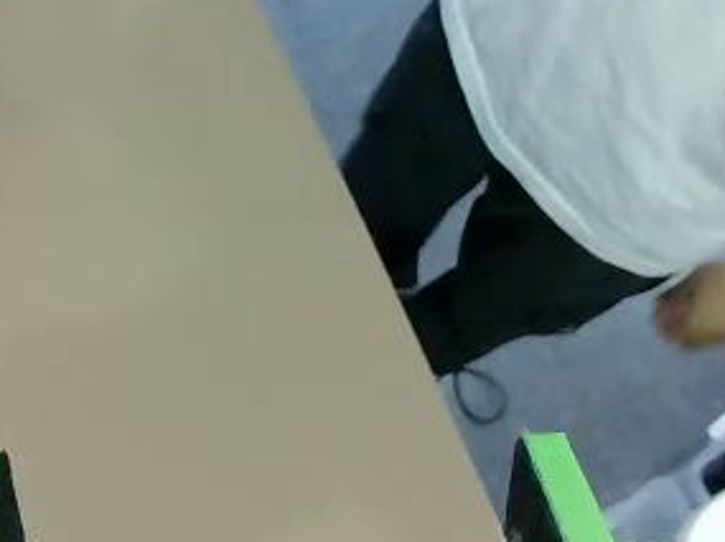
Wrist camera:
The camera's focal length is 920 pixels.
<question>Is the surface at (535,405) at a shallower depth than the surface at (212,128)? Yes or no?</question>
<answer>no</answer>
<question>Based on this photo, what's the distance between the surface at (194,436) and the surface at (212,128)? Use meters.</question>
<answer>about 0.205 metres</answer>
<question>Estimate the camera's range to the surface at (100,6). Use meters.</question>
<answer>about 0.609 metres</answer>
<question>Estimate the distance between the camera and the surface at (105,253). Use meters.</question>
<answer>about 0.550 metres</answer>
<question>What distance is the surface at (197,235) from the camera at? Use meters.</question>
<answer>about 0.571 metres</answer>
